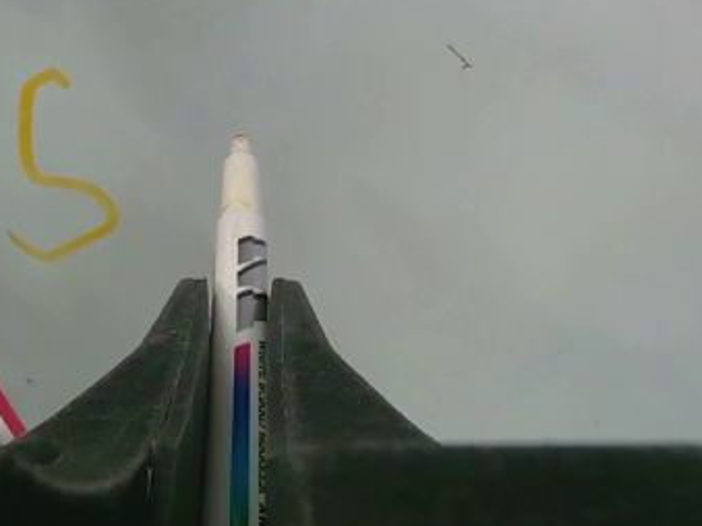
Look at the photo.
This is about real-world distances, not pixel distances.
Straight-line distance, the spot at pixel (x=566, y=487) to the spot at pixel (x=90, y=433): 5.7 centimetres.
From the lens, the spot at pixel (x=90, y=433) is about 8.1 centimetres away.
A string stretched from the spot at pixel (x=475, y=251) to the spot at pixel (x=663, y=36) would measure 8.5 centimetres.
From the viewpoint of this photo, the spot at pixel (x=475, y=251) is 26.8 centimetres away.
The depth of the spot at pixel (x=42, y=388) exceeds that of the spot at pixel (x=398, y=100) by 4.3 centimetres.
Of the two, the spot at pixel (x=663, y=36) and the spot at pixel (x=566, y=487), the farther is the spot at pixel (x=663, y=36).
In this image, the depth of the spot at pixel (x=127, y=396) is roughly 9.2 centimetres.
The segment joining the spot at pixel (x=42, y=388) and the spot at pixel (x=398, y=100) has a length of 15.7 centimetres.
